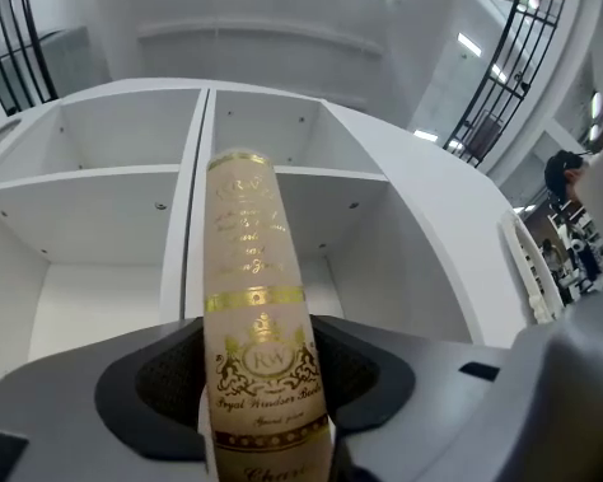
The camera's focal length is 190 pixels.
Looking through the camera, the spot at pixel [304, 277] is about 42.4cm away.
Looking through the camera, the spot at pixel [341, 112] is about 115.9cm away.
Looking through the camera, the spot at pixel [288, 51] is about 266.6cm away.
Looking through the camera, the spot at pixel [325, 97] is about 362.6cm away.
